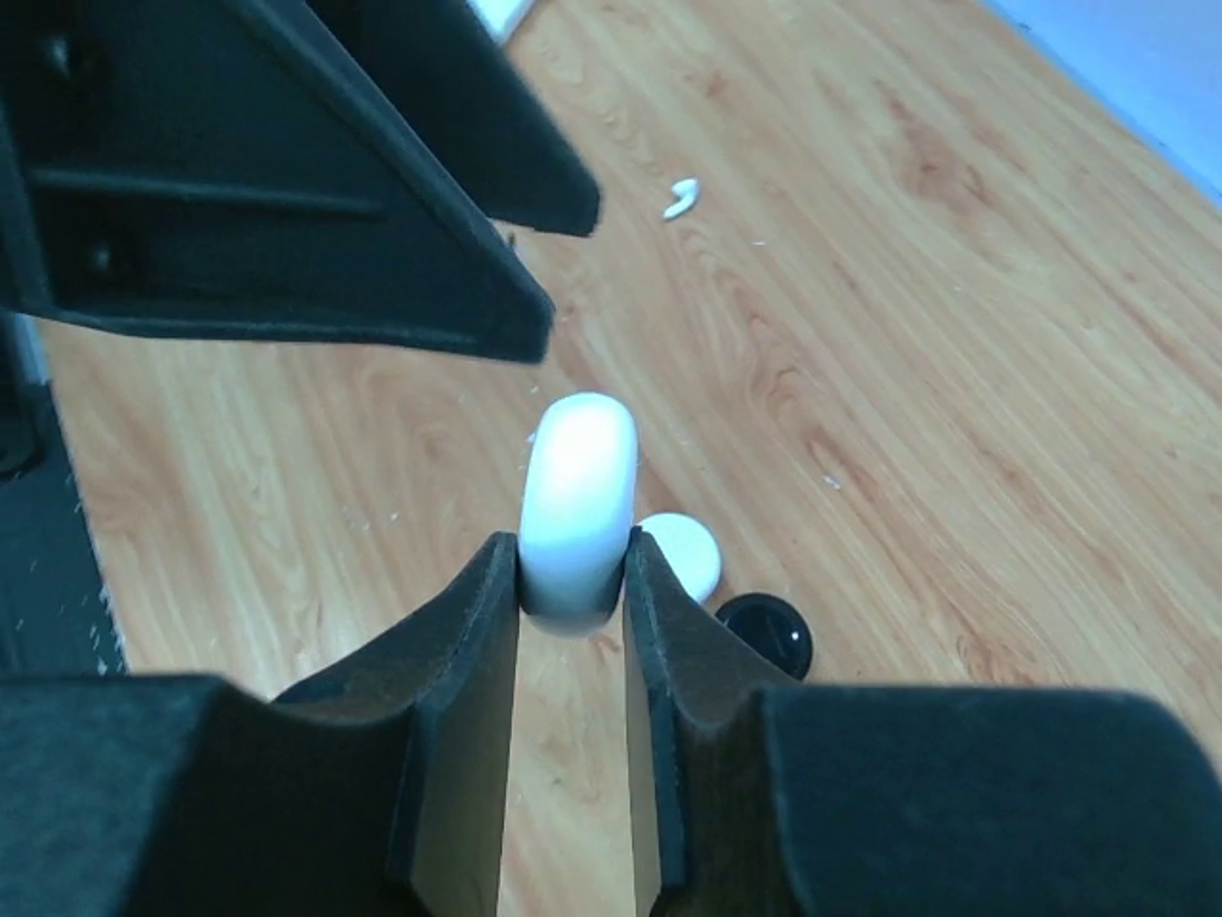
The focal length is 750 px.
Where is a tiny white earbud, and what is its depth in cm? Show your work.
Location: (579, 495)
Edges: (560, 635), (594, 394)
Size in the image = sqrt((594 - 560)**2 + (635 - 394)**2) = 243 px
Actual size ~ 4.5 cm
Depth = focal length * actual size / size in the image = 750 * 4.5 / 243 = 13.9 cm
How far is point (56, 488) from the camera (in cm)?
38.2
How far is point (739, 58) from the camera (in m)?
0.544
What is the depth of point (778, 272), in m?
0.458
